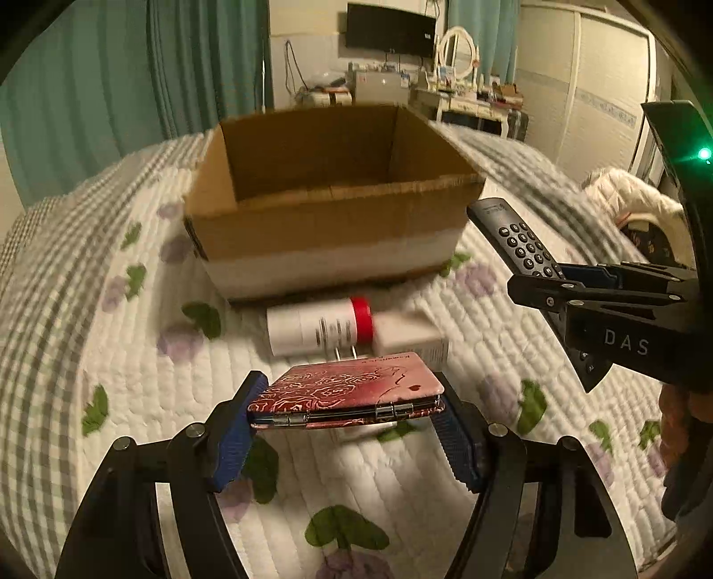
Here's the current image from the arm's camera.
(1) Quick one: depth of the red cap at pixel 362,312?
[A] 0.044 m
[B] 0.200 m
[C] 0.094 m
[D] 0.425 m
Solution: [B]
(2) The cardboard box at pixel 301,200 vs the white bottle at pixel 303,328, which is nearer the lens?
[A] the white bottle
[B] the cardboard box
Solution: [B]
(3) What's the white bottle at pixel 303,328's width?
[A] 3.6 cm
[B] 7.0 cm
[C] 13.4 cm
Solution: [A]
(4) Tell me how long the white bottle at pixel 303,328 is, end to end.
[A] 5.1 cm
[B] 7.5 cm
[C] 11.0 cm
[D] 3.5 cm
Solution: [B]
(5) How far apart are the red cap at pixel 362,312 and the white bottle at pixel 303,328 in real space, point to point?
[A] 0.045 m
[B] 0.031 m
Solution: [A]
